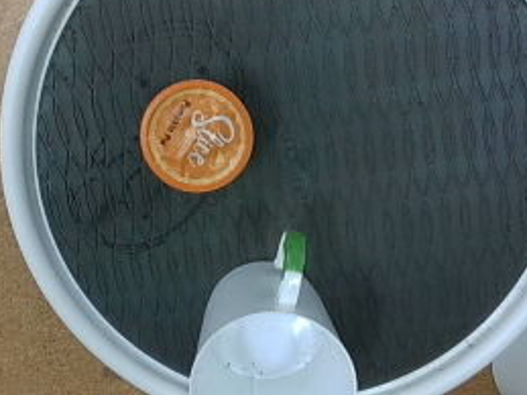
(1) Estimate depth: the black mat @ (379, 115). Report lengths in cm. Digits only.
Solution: 31.8
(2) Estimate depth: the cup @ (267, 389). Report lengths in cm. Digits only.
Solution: 33.3
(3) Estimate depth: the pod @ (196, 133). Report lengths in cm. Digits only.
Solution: 28.0
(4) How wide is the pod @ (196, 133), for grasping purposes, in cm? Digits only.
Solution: 5.0
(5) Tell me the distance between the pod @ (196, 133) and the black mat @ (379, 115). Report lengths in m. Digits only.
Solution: 0.101
